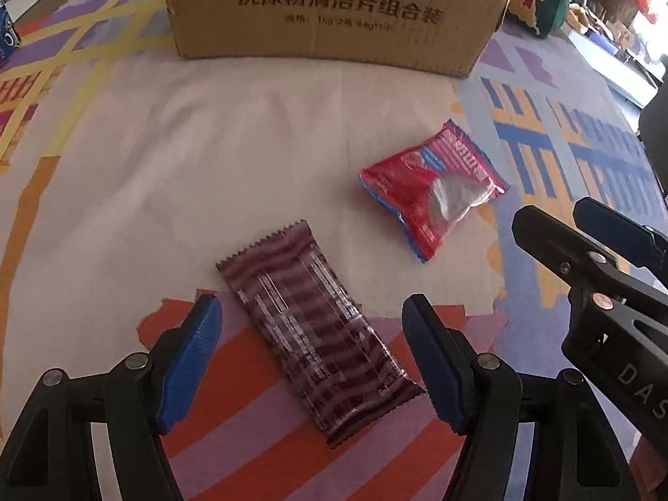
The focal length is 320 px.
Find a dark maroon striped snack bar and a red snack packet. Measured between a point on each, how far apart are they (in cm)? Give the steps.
Dark maroon striped snack bar: pixel (345, 374), depth ≈ 11.5 cm
Red snack packet: pixel (432, 183), depth ≈ 14.9 cm
Offset in the image plane ≈ 9.1 cm
Depth offset = 14.9 - 11.5 = 3.4 cm
Total distance = √(offset in the image plane² + depth offset²) = √(9.1² + 3.4²) = 9.7 cm
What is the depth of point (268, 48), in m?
0.199
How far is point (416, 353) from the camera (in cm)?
9.5
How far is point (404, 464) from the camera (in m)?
0.102
